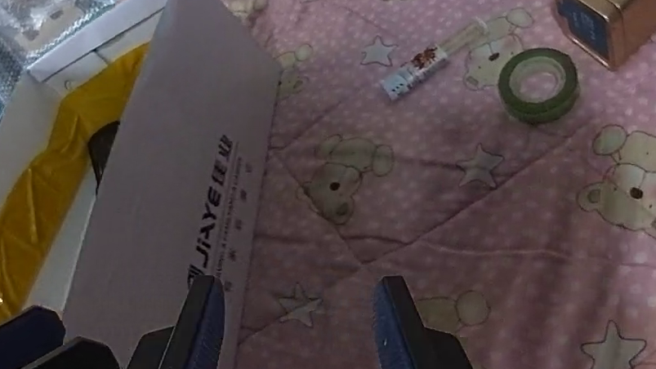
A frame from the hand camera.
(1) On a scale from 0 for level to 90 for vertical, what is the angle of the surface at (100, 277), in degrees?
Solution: 89
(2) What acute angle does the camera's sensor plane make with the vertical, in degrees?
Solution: 47
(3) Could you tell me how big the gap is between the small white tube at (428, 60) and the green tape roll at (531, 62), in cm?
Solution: 4
